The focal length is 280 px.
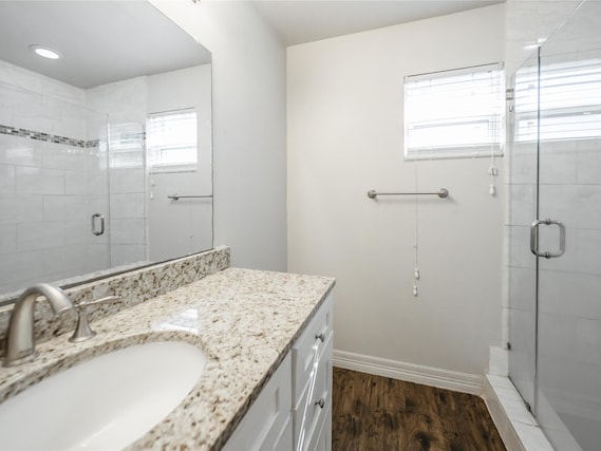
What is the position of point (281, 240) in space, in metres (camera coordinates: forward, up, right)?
(2.08, -0.11, -0.14)

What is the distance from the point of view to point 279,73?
200 centimetres

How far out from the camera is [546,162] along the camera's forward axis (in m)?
1.43

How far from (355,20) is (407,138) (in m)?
0.81

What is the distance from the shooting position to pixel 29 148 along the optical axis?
0.64 metres

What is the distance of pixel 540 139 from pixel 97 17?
1926mm

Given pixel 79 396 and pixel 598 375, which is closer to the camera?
pixel 79 396

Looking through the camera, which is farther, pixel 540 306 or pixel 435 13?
pixel 435 13

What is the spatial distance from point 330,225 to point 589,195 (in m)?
1.33

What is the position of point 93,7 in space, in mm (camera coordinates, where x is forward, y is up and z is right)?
(797, 622, -592)

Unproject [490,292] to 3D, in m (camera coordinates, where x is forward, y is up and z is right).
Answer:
(1.76, -0.41, 1.16)

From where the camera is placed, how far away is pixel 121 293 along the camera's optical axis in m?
0.82

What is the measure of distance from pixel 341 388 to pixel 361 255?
88 centimetres

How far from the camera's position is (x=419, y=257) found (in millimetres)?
1888

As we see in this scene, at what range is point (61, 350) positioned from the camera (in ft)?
1.91

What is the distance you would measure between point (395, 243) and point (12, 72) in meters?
1.89

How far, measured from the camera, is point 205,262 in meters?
1.21

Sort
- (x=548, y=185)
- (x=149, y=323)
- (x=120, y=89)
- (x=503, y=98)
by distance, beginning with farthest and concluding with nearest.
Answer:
(x=503, y=98) > (x=548, y=185) > (x=120, y=89) > (x=149, y=323)

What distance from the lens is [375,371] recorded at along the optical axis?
1.98 m

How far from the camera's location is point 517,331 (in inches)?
65.0

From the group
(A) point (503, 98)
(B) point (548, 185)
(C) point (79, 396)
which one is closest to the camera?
(C) point (79, 396)

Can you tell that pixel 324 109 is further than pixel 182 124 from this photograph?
Yes

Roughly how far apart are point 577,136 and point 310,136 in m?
1.43
